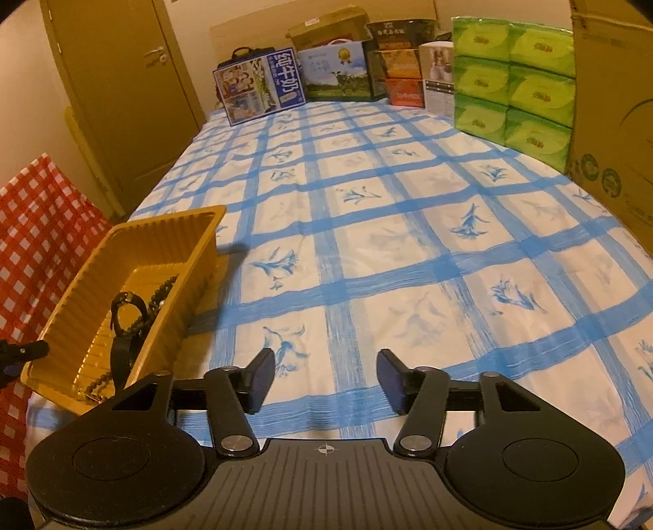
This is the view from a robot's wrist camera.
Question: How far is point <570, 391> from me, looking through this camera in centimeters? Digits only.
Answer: 16.3

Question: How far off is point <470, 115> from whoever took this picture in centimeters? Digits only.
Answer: 48.9

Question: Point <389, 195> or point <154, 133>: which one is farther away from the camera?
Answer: point <154, 133>

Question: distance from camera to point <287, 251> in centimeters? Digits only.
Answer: 35.5

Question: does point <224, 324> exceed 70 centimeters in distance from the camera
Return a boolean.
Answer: False

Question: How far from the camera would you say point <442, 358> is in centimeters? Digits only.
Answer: 22.0

